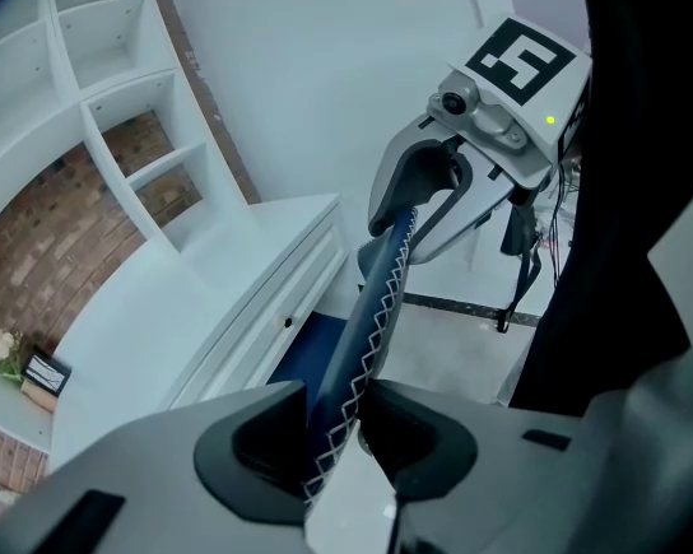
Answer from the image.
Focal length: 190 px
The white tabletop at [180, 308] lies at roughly 26 cm from the camera.
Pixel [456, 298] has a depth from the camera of 92 cm.
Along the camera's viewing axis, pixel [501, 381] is 68 cm out.
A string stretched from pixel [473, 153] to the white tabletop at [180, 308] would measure 43 cm.
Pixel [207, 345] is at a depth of 21 cm.
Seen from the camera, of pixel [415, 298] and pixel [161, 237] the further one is pixel [415, 298].
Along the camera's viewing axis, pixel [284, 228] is 38 cm out.
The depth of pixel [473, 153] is 11 cm.
